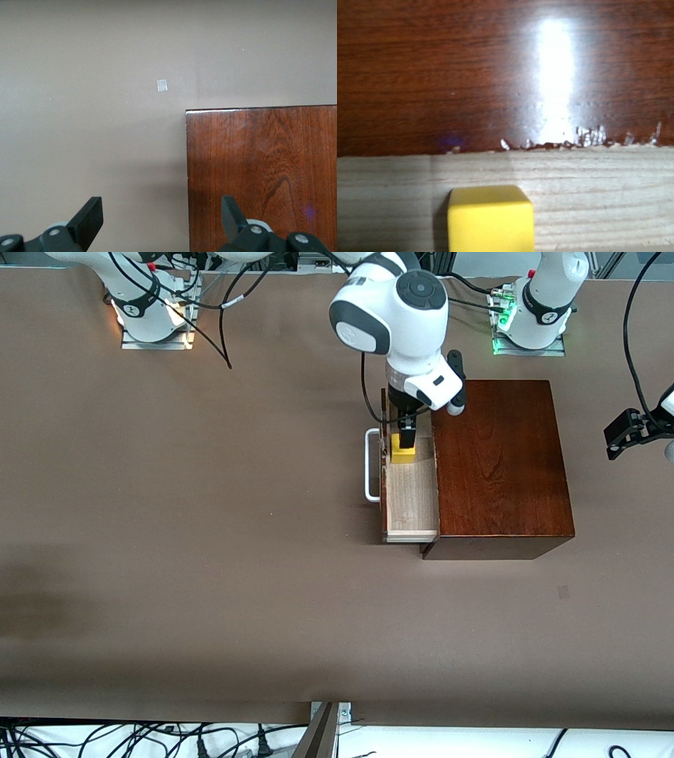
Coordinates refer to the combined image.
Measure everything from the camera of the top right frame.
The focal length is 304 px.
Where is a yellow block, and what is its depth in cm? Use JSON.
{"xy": [491, 234], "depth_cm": 17.3}
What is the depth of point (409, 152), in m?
0.128
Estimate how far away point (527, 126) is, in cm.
13.1
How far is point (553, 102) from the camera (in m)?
0.131
